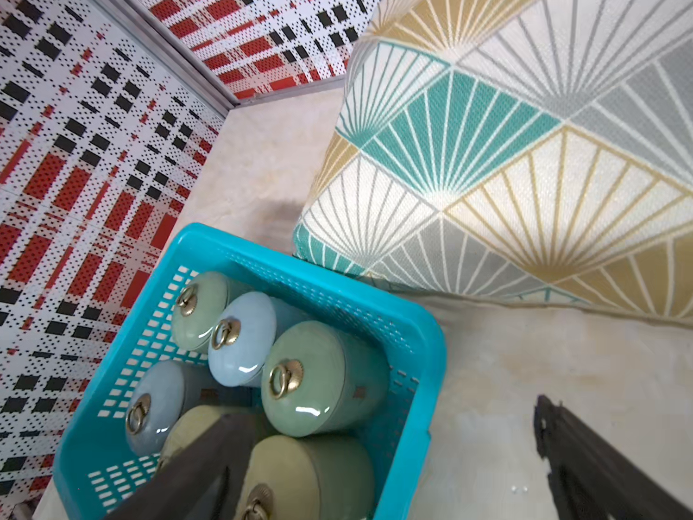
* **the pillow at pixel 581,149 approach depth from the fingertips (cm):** 9.8
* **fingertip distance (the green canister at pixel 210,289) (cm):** 29.7
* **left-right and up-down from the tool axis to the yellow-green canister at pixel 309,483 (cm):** 5.4 to the left; 12.9 down
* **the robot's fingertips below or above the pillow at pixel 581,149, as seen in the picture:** below
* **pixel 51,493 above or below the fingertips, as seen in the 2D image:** below
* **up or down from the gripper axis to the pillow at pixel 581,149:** up
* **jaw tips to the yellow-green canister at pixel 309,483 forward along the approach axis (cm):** 5.9
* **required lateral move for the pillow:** right
